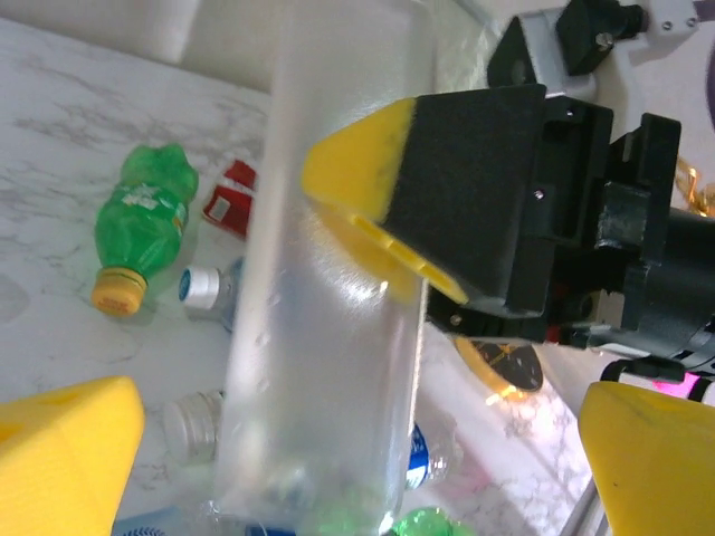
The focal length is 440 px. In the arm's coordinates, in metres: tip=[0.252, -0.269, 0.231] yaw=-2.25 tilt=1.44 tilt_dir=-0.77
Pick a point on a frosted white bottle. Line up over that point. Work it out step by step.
Frosted white bottle: at (324, 278)
Spot straight below the gripper: (242, 498)
Error right in the image ≈ -0.007 m, ignoring height (the point only appears right of the landing spot because of the viewpoint)
Error up in the image ≈ 0.047 m
Image right, in the arm's axes = (cos(yaw), sin(yaw)) = (cos(-2.25), sin(-2.25)) = (-0.628, -0.778)
Image up, in the arm's axes = (-sin(yaw), cos(yaw)) = (0.778, -0.628)
Move = error right * image right + error up * image up = -0.007 * (-0.628, -0.778) + 0.047 * (0.778, -0.628) = (0.041, -0.024) m
New position = tip + move = (0.252, -0.269) + (0.041, -0.024) = (0.293, -0.293) m
Length of the move = sqrt(0.041^2 + (-0.024)^2) = 0.048 m
Already lined up (within 0.02 m)? 0.048 >= 0.02, so no
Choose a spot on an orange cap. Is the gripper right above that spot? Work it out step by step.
Orange cap: at (118, 293)
Spot straight below the gripper: (242, 498)
Error right in the image ≈ -0.069 m
Error up in the image ≈ 0.150 m
Image right, in the arm's axes = (cos(yaw), sin(yaw)) = (cos(-2.25), sin(-2.25)) = (-0.628, -0.778)
Image up, in the arm's axes = (-sin(yaw), cos(yaw)) = (0.778, -0.628)
Move = error right * image right + error up * image up = -0.069 * (-0.628, -0.778) + 0.150 * (0.778, -0.628) = (0.160, -0.041) m
New position = tip + move = (0.252, -0.269) + (0.160, -0.041) = (0.412, -0.310) m
Length of the move = sqrt(0.160^2 + (-0.041)^2) = 0.165 m
Lined up (within 0.02 m)? 0.165 >= 0.02, so no
